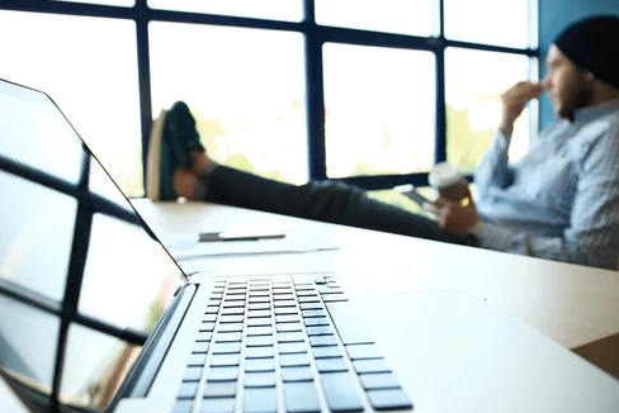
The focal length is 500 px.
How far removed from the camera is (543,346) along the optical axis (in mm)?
270

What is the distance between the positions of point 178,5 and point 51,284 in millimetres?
2029

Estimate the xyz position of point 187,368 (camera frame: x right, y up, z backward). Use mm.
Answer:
(-61, -81, -247)

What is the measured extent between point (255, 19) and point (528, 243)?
1.58 meters

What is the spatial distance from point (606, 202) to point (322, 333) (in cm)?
109

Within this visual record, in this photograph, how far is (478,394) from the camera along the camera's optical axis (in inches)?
8.5

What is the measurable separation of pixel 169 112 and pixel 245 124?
71 cm

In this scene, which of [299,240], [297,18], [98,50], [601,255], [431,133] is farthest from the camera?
[431,133]

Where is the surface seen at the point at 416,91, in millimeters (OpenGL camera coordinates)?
(590, 633, -2764)

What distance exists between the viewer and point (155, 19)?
1979 millimetres

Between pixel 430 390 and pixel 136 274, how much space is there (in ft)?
0.82

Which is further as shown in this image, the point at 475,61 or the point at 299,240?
the point at 475,61

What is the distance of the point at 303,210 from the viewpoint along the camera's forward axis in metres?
1.31

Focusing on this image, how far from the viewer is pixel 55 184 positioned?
354 mm

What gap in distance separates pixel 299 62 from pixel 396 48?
1.95 ft

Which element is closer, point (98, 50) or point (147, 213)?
point (147, 213)

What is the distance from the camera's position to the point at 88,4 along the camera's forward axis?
73.0 inches

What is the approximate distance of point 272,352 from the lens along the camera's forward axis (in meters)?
0.27

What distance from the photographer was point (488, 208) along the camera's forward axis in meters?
1.60

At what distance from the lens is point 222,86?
219 cm

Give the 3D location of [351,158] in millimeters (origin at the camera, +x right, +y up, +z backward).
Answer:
(216, 243, -2548)

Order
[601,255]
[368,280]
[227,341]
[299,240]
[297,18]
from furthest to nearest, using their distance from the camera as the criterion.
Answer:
[297,18] → [601,255] → [299,240] → [368,280] → [227,341]

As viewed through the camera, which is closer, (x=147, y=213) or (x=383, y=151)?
(x=147, y=213)
